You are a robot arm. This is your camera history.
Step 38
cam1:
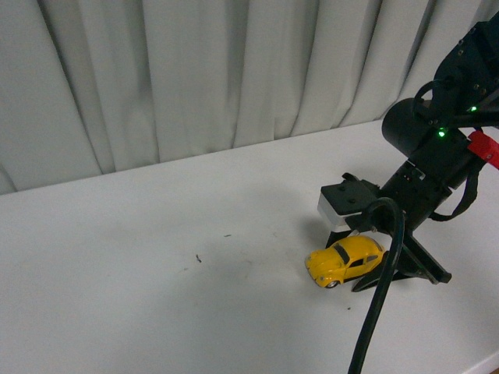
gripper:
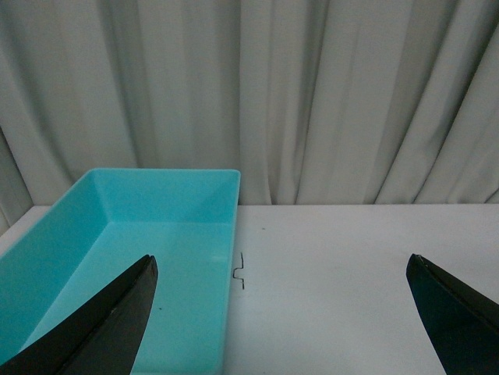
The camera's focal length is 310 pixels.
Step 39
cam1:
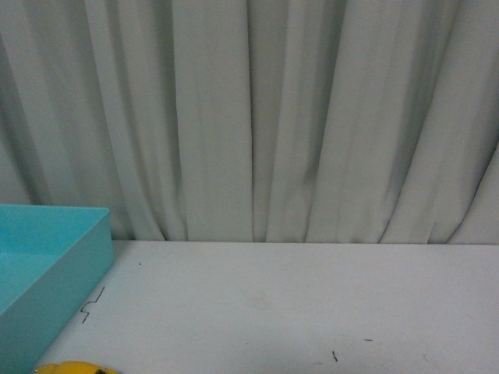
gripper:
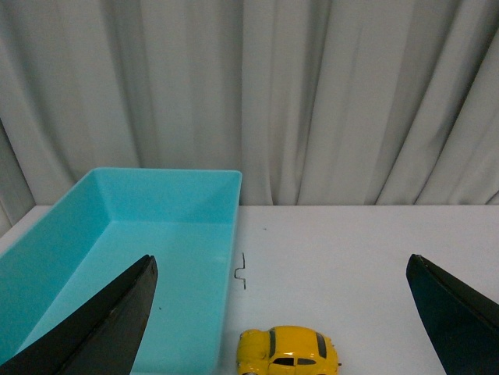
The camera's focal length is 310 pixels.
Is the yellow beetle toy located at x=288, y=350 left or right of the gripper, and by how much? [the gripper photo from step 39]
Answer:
The side-to-side move that centers the gripper on the yellow beetle toy located at x=288, y=350 is 2.9 cm right.
